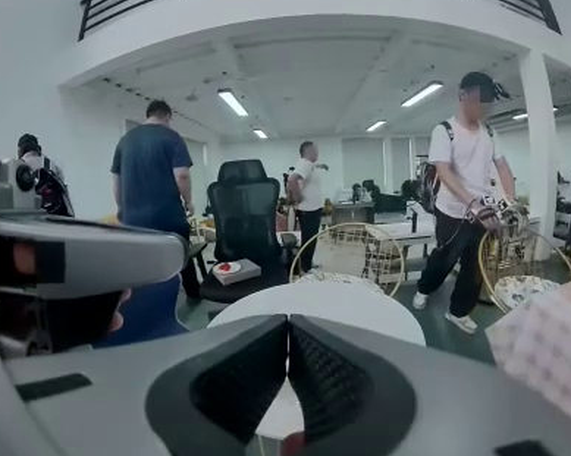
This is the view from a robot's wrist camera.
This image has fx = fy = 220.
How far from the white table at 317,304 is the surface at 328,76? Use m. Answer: 3.532
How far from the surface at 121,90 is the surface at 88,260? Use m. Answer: 4.009
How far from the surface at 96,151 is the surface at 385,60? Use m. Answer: 4.000
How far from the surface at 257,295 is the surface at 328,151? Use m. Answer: 4.820
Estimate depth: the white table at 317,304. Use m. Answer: 0.620
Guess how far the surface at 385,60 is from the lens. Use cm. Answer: 220.0
